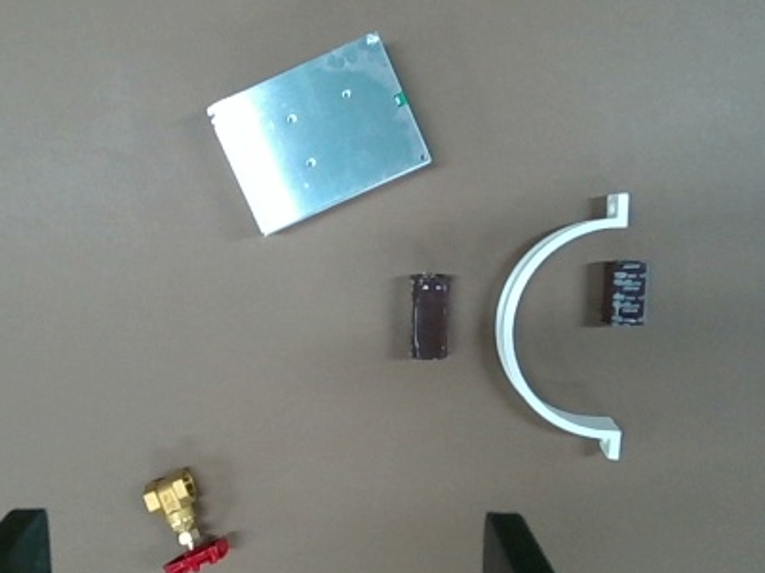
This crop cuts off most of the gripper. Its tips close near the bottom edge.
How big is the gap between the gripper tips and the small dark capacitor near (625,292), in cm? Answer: 44.4
